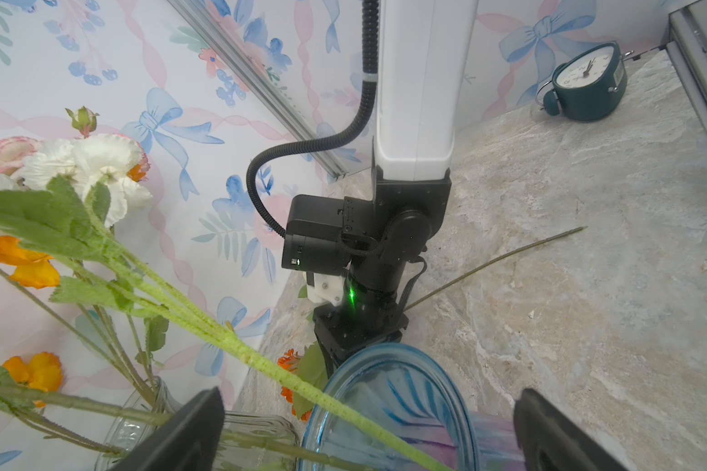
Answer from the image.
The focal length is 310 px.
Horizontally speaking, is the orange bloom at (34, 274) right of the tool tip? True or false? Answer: False.
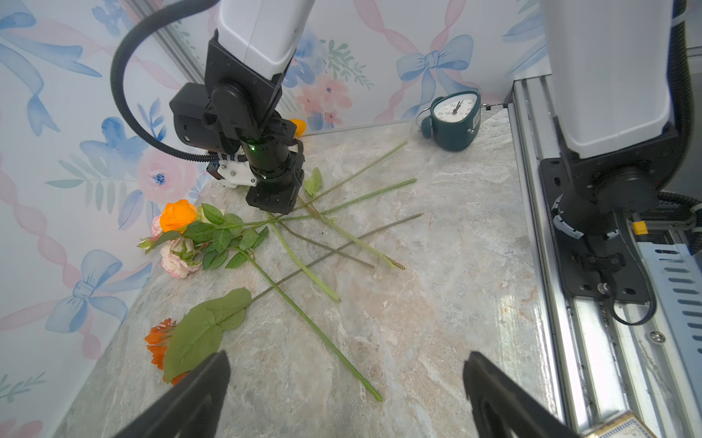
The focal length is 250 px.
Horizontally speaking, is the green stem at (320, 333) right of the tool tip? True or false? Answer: False.
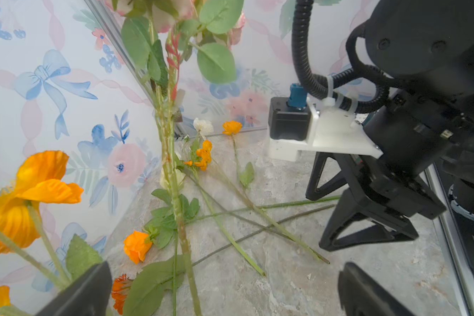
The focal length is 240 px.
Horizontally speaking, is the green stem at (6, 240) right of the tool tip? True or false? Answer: False.
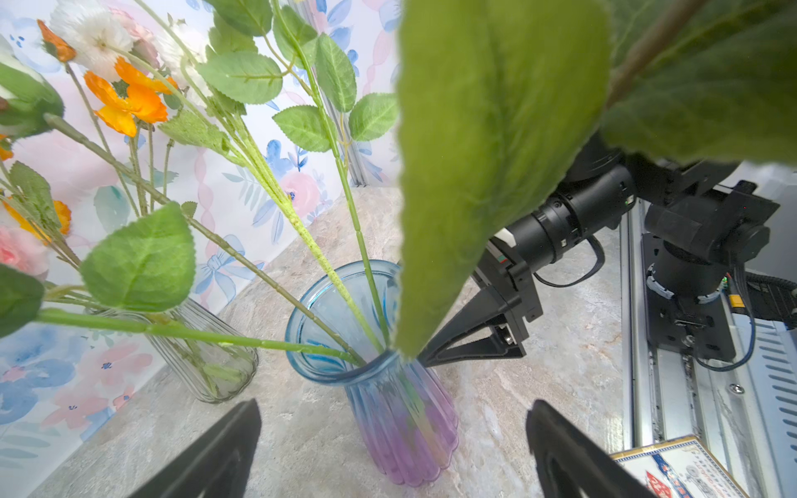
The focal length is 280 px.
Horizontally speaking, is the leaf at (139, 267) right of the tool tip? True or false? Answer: False.
